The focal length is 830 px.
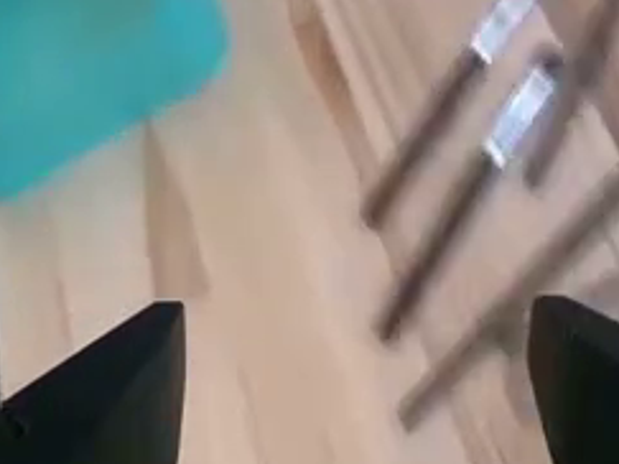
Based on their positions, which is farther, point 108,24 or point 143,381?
point 108,24

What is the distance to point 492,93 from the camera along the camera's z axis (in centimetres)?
33.8

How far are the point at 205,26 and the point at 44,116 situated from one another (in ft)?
0.292

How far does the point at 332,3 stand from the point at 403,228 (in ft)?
0.392

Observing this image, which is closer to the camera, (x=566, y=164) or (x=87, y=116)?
(x=566, y=164)

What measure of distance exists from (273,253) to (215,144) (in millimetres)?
68

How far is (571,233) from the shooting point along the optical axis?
0.309 metres

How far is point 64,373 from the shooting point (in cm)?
8.2

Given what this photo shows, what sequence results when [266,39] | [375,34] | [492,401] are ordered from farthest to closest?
[266,39]
[375,34]
[492,401]

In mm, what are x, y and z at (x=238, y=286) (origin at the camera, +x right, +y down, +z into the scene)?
(-32, 24, 372)

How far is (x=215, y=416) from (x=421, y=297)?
4.15 inches

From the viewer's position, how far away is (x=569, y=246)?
308mm

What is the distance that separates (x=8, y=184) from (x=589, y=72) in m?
0.297

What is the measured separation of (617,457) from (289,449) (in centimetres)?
26.6

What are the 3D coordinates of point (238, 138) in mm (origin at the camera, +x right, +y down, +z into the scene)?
(-34, -45, 393)

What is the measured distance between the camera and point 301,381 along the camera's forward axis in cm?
34.6

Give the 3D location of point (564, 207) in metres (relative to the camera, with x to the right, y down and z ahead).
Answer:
(0.096, -0.009, 0.312)

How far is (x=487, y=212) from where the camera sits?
32.6 centimetres

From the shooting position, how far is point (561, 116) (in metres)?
0.321

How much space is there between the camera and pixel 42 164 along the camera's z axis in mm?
431

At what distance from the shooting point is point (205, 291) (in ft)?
1.246

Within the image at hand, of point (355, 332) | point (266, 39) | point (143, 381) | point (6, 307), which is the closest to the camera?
point (143, 381)

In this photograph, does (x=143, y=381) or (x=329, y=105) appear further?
(x=329, y=105)
